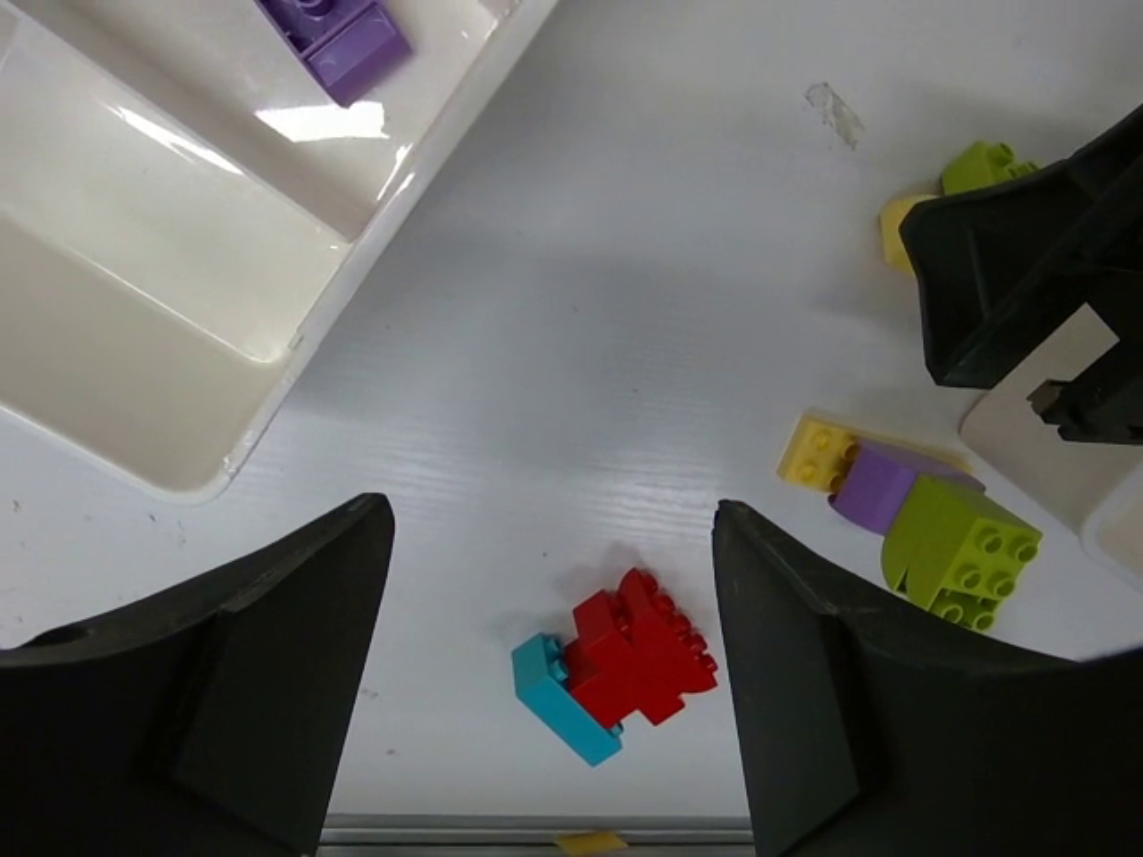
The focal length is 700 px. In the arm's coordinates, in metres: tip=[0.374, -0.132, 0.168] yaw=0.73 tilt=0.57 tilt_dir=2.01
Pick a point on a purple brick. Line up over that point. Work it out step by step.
Purple brick: at (336, 36)
Going straight down, the gripper lands at: (493, 350)
Gap right in the picture: about -0.049 m
Gap up in the picture: about 0.111 m
Picture right, in the arm's axes = (cos(yaw), sin(yaw)) = (cos(0.73), sin(0.73)) = (0.745, 0.667)
Picture up, in the arm's axes = (-sin(yaw), cos(yaw)) = (-0.667, 0.745)
Move = gap right * picture right + gap up * picture up = -0.049 * (0.745, 0.667) + 0.111 * (-0.667, 0.745) = (-0.111, 0.050) m
New position = tip + move = (0.374, -0.132) + (-0.111, 0.050) = (0.263, -0.082) m
Length of the move = sqrt((-0.111)^2 + 0.050^2) = 0.122 m
Already lined up (within 0.02 m)? 0.122 >= 0.02, so no
